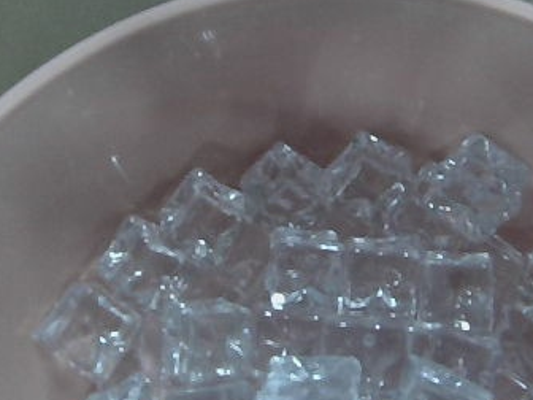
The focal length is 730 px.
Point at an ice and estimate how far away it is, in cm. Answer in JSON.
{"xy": [88, 330], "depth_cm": 19.3}
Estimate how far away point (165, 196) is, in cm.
20.5
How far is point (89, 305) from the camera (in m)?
0.19
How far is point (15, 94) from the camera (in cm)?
14.5
